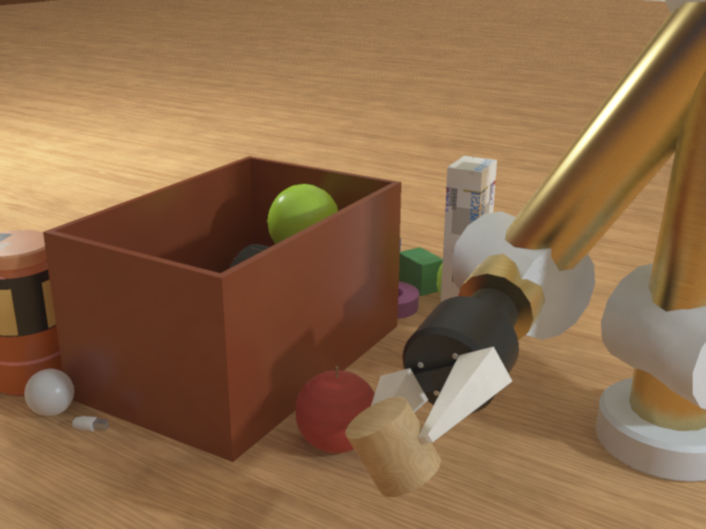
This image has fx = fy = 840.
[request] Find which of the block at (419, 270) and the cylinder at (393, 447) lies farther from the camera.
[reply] The block
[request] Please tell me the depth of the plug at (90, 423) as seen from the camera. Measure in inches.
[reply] Around 29.5 in
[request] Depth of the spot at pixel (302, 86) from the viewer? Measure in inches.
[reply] Around 90.6 in
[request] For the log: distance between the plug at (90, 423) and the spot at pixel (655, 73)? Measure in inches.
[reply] Around 21.8 in
